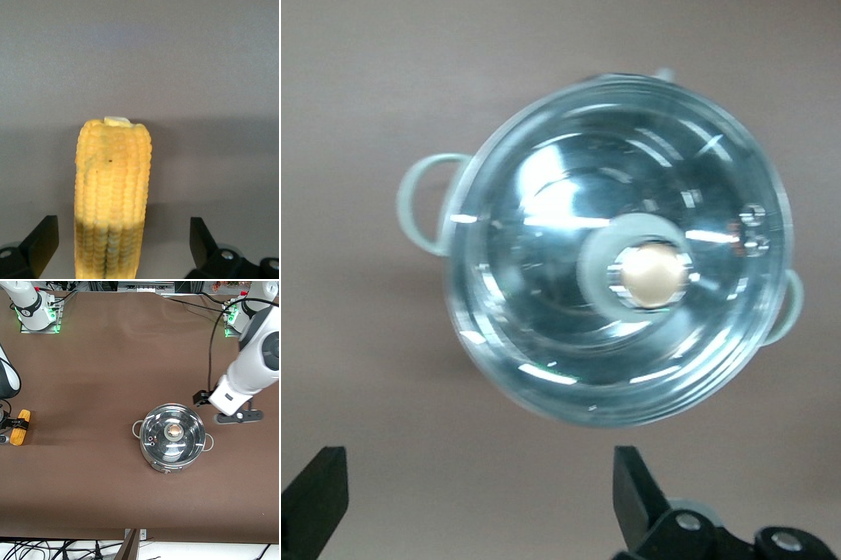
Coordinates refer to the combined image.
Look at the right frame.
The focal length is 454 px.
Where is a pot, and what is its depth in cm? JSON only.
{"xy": [518, 350], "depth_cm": 35.4}
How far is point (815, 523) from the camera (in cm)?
52.6
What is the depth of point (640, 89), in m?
0.297
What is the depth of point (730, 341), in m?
0.332
